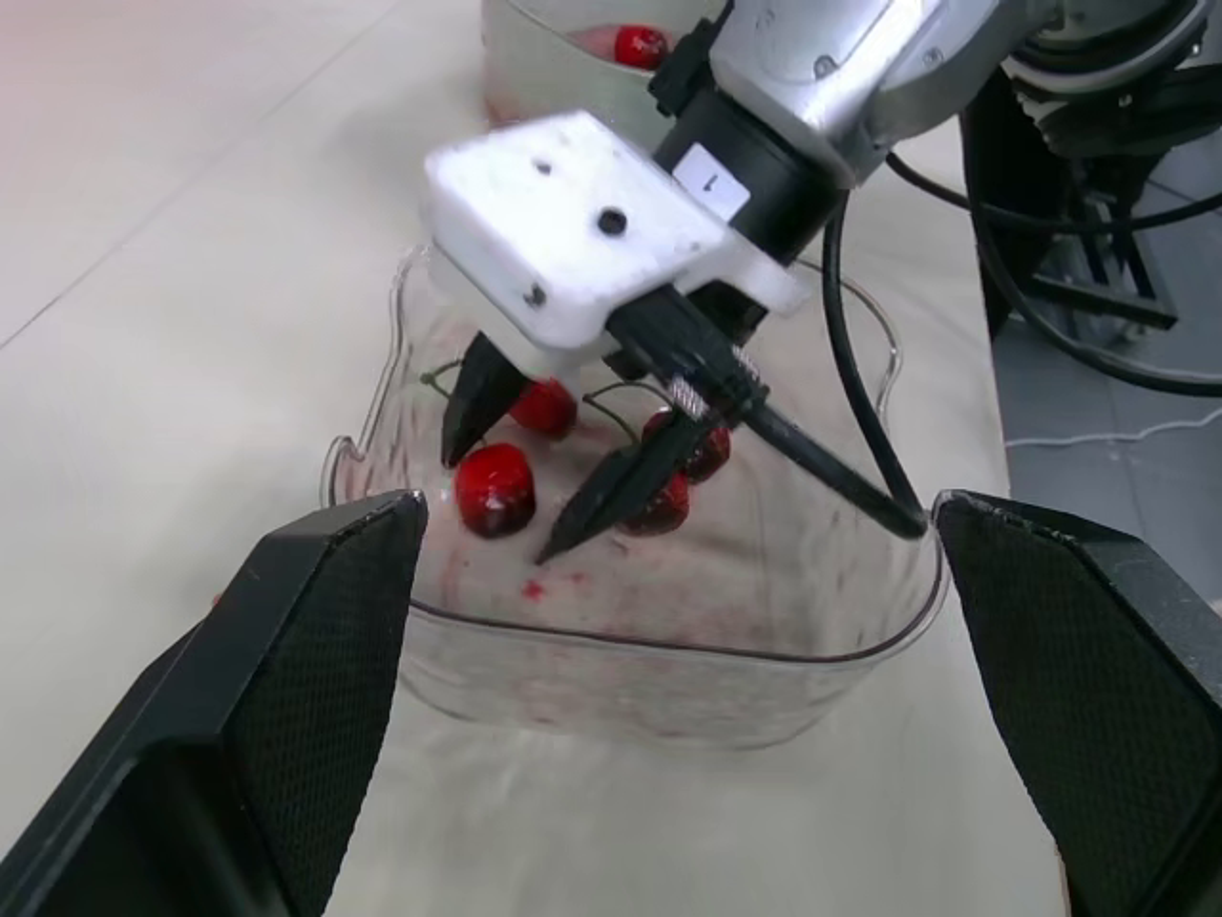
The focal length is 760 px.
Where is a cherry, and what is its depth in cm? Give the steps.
Location: (493, 482)
Opposite edges: (484, 448), (506, 534)
Size in the image = sqrt((506 - 484)^2 + (534 - 448)^2) = 89 px
Actual size: about 2.9 cm
Depth = focal length * actual size / size in the image = 760 * 2.9 / 89 = 24.8 cm
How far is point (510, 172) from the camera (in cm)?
14.6
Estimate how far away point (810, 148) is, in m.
0.171
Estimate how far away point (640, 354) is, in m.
0.145
